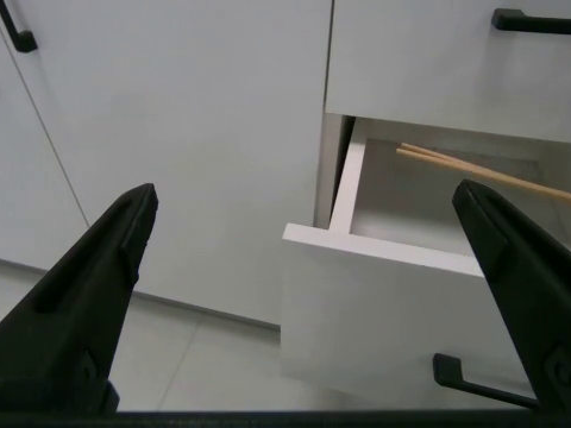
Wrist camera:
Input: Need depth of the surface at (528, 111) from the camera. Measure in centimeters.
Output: 37.3 centimeters
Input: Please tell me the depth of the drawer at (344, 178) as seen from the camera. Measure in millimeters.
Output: 399 millimeters
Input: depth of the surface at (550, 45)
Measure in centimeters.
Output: 33.6 centimeters
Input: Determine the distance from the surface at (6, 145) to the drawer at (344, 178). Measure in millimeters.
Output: 520 millimeters
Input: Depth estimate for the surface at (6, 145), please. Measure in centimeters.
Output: 57.8 centimeters
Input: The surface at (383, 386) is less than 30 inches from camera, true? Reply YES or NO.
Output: YES
